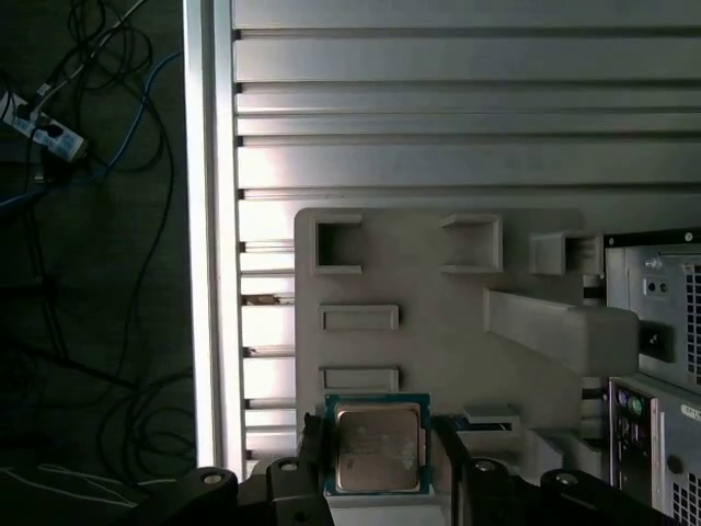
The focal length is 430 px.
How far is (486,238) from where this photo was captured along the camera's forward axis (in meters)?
0.301

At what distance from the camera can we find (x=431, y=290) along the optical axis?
0.323 meters

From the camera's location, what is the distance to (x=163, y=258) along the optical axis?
1150 millimetres

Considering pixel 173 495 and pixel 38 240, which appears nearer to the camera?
pixel 173 495

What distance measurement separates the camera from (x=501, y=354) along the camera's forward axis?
0.327 m

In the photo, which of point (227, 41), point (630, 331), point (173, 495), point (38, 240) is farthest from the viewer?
point (38, 240)

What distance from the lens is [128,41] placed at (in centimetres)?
113.2

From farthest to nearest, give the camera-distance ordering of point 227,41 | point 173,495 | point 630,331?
point 227,41, point 630,331, point 173,495

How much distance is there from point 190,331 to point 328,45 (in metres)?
0.987

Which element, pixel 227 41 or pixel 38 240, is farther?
pixel 38 240

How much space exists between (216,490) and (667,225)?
1.220ft

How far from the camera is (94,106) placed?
3.729ft

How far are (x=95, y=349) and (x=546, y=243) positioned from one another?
1205 mm

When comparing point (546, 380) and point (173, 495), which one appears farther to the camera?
point (546, 380)

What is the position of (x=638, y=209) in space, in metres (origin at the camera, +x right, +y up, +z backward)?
(0.222, 0.046, -0.332)

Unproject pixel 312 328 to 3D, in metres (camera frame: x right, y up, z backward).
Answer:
(-0.028, -0.044, -0.321)

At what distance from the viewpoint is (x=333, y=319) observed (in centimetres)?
31.3

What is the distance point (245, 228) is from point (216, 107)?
0.305 feet

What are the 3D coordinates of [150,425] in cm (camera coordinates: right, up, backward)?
(-54.4, -42.6, -116.9)

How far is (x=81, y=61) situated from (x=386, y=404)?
4.444ft

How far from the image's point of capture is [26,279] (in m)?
1.123

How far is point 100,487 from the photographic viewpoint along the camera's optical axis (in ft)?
3.859

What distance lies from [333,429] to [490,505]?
68 millimetres
